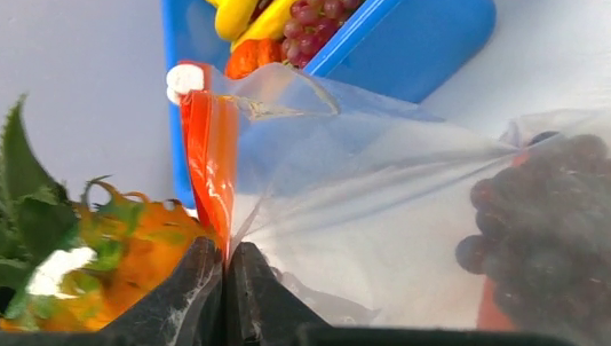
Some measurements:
which one closer to camera, the surface at (151, 308) or the surface at (380, 85)?
Answer: surface at (151, 308)
The surface at (380, 85) and the surface at (500, 9): distance? Report lengths in cm. No need to be exact.
Answer: 10
Tell me the distance from the viewpoint to the surface at (491, 266). Report lengths in cm. No need to be exact.
Answer: 28
How far is the surface at (151, 308) to the surface at (523, 89)? Report lengths in cm. No need to be exact.
Answer: 33
